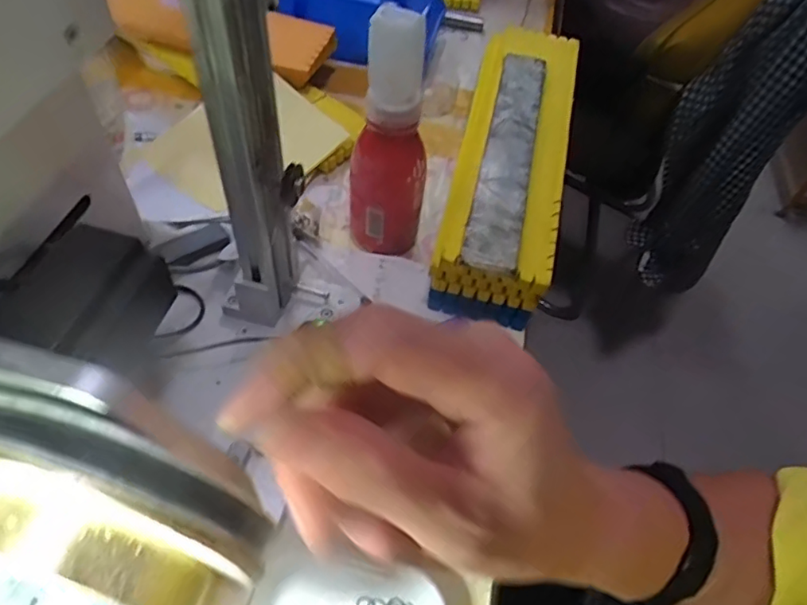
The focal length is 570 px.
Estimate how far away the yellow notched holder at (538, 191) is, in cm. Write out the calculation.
Edge pixels: (540, 32), (483, 302)
Actual span ≈ 25.4 cm
Apparent span = sqrt((540 - 483)^2 + (302 - 32)^2) = 276 px
Distance from the camera = focal length * actual span / apparent span = 570 * 25.4 / 276 = 52.5 cm
